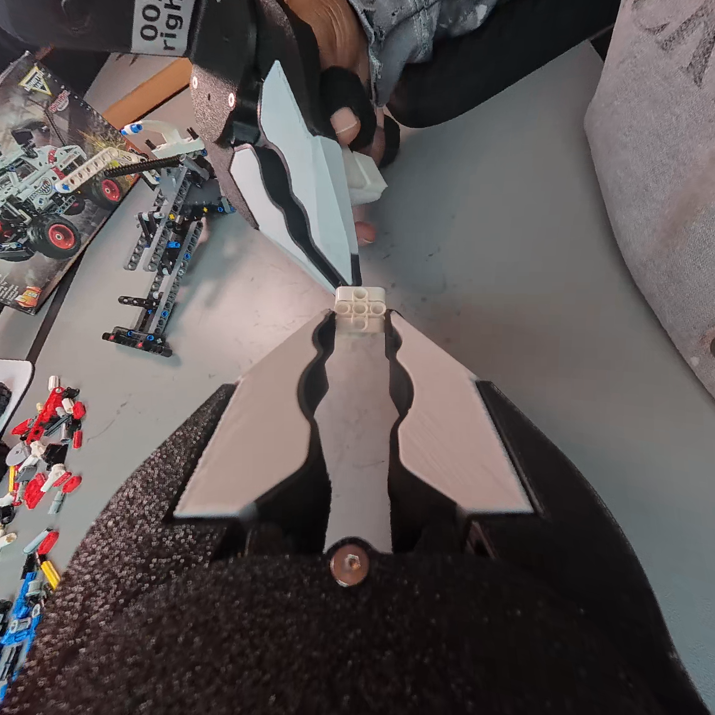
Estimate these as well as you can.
Can you tell how far the grey table at column 464, row 253 is from the camera?
(A) 19.4 cm
(B) 32.9 cm
(C) 11.5 cm
A
Work out how far point column 69, row 262 is from the camera's viewpoint.
(A) 45.2 cm
(B) 69.3 cm
(C) 106.1 cm
A
Depth to point column 67, row 235, please.
(A) 44.0 cm
(B) 20.7 cm
(C) 9.8 cm
(D) 93.5 cm
A
What is the distance between the camera and point column 708, row 299?
(A) 6.4 cm
(B) 11.7 cm
B
I need the depth offset of point column 341, row 341 relative to point column 647, row 233, please.
(A) 4.5 cm
(B) 7.4 cm
B
What distance separates point column 264, row 318 from the camera?
(A) 25.1 cm
(B) 54.8 cm
(C) 119.9 cm
A
How far is point column 162, row 464 from me, looking through this camera?
(A) 0.7 cm
(B) 1.6 cm
(C) 7.4 cm
(D) 3.4 cm
C
Checking: how far is point column 341, row 341 from the grey table at column 464, row 253?
(A) 14.0 cm
(B) 9.0 cm
B
